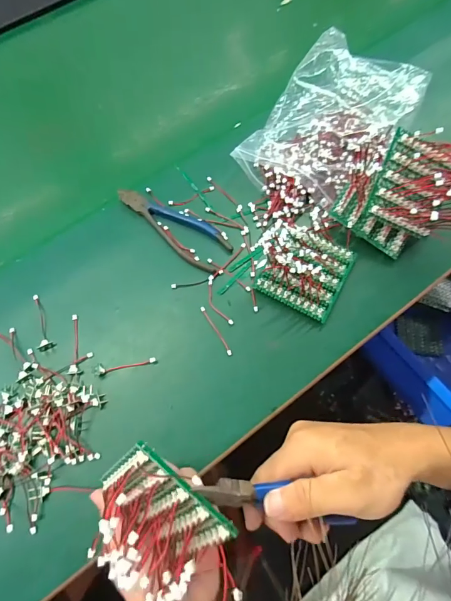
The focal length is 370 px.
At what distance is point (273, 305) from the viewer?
386 millimetres

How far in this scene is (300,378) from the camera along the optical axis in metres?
0.363

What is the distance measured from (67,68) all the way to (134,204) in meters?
0.350

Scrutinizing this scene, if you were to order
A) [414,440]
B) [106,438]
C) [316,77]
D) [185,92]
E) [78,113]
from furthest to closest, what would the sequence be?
[185,92] > [78,113] > [316,77] > [106,438] > [414,440]

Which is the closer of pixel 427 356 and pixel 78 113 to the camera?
pixel 78 113

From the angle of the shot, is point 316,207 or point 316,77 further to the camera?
point 316,77

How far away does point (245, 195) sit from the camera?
43.1cm

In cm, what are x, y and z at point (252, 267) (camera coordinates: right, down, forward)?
(2.9, -3.5, 39.9)

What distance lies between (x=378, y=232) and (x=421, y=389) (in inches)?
13.90

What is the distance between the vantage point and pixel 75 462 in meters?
0.334

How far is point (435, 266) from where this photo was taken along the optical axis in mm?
400

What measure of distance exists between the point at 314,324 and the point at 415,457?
0.519 ft

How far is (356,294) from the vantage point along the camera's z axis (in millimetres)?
389

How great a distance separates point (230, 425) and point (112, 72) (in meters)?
0.616

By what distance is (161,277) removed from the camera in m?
0.401

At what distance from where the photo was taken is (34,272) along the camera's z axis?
1.341 feet

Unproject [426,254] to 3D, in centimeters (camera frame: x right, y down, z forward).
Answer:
(21.7, -5.0, 40.0)

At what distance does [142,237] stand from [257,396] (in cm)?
21.3

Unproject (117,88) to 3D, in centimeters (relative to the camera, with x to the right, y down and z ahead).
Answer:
(-18.7, -36.5, 63.9)

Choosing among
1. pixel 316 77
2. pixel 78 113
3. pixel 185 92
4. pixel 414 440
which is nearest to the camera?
pixel 414 440

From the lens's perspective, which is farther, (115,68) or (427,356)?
(427,356)

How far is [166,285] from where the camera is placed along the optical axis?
15.64 inches

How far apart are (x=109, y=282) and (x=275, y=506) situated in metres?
0.272
